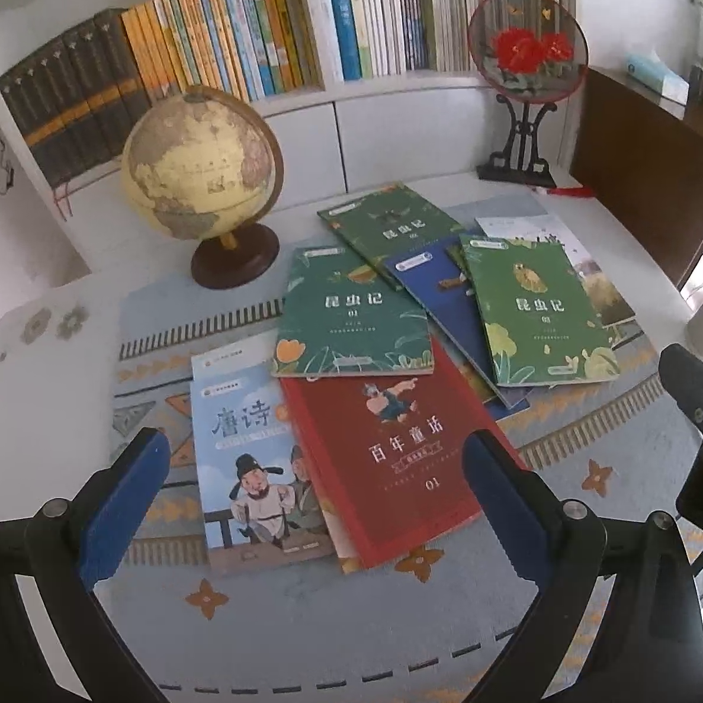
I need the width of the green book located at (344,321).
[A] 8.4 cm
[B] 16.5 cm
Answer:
B
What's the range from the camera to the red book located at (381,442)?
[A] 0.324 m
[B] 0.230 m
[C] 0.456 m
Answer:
A
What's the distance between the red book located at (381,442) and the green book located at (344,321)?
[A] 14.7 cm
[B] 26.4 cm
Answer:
A
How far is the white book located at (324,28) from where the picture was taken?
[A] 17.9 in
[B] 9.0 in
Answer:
A
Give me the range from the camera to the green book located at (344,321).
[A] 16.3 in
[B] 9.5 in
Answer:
A
